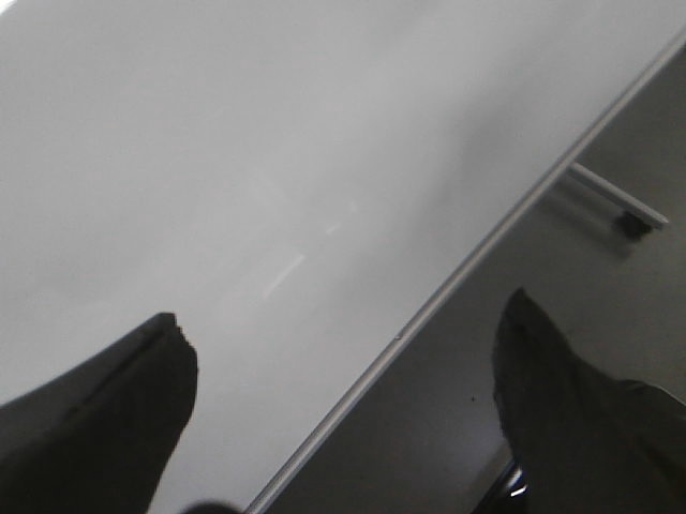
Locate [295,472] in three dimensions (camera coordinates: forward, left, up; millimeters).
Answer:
(441, 41, -200)

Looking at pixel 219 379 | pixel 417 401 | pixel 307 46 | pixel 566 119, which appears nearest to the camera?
pixel 307 46

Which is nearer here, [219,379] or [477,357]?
[219,379]

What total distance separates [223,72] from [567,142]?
0.36 metres

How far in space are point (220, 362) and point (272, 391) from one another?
5.6cm

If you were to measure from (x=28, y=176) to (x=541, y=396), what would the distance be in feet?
0.90

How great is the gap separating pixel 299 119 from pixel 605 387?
29.5cm

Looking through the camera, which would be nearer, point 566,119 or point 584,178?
point 566,119

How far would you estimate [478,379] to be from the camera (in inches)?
44.55

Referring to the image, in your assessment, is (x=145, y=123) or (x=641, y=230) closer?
(x=145, y=123)

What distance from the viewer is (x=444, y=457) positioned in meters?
1.07

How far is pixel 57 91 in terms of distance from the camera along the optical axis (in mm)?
269

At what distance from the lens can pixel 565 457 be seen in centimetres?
8.4

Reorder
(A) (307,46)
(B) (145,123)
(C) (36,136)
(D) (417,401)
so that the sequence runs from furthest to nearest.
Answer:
(D) (417,401)
(A) (307,46)
(B) (145,123)
(C) (36,136)

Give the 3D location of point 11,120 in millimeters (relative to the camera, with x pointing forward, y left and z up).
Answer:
(262, 164, 56)

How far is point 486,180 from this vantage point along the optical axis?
468mm

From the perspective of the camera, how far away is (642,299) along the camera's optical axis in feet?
3.83

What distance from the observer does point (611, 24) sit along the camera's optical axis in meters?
0.49

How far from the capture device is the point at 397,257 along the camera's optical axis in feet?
1.43

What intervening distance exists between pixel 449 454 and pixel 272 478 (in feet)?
2.44

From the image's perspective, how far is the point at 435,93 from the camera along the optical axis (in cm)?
40.7

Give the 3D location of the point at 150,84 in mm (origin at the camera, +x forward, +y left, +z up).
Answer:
(293, 107, 83)

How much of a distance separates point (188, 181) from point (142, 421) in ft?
0.81
